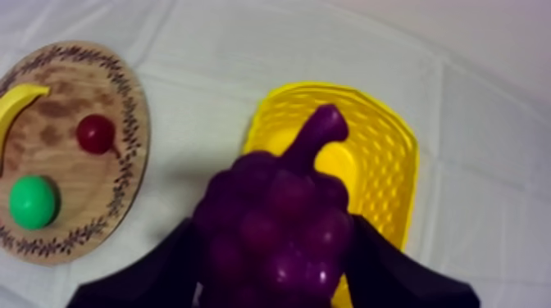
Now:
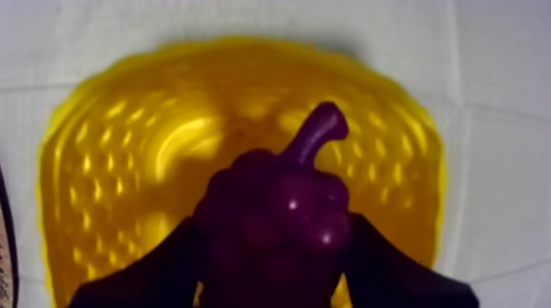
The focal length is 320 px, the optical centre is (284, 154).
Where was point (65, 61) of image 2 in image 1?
[216, 81]
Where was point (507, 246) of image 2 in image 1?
[465, 254]
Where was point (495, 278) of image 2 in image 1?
[457, 275]
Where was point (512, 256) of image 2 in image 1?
[470, 263]
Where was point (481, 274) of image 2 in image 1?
[447, 268]
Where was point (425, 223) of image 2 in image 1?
[409, 185]
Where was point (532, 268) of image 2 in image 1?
[487, 278]
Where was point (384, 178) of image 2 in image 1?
[390, 172]
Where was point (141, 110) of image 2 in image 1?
[281, 114]
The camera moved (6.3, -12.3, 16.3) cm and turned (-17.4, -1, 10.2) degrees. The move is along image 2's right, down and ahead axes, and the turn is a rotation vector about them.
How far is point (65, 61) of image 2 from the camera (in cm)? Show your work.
Match in image 1: (216, 81)
Lens distortion: too large to triangulate
Depth ≈ 19.8 cm
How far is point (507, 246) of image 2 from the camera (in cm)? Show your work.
Match in image 1: (465, 254)
Lens distortion: too large to triangulate
Depth ≈ 25.8 cm
